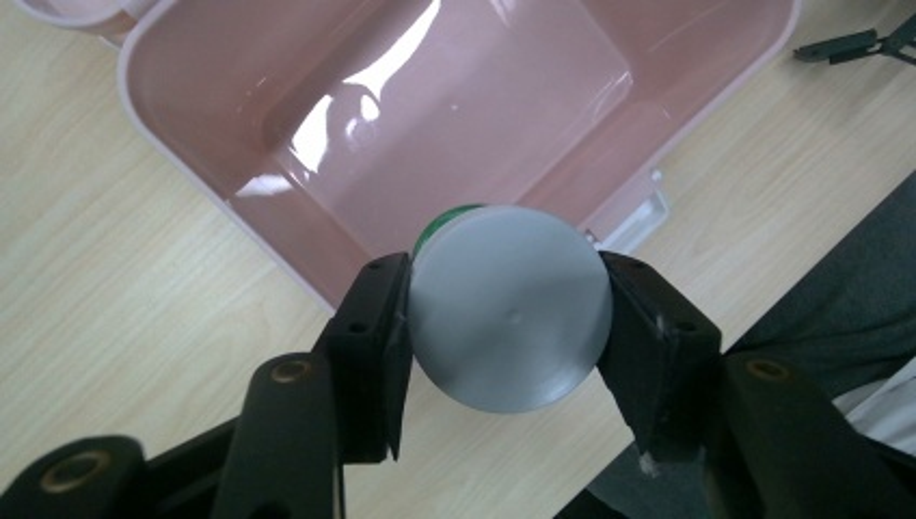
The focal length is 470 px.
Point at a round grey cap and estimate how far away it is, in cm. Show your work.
Pixel: (508, 310)
Edges: (510, 206), (510, 414)
Span in pixels = 414 - 206 = 208 px
Physical span: about 4.1 cm
Depth = focal length * physical span / span in pixels = 470 * 4.1 / 208 = 9.3 cm
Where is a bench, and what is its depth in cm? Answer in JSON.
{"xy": [117, 303], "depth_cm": 28.5}
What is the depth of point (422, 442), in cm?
32.1
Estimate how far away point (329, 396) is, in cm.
6.3
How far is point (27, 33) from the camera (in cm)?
25.9
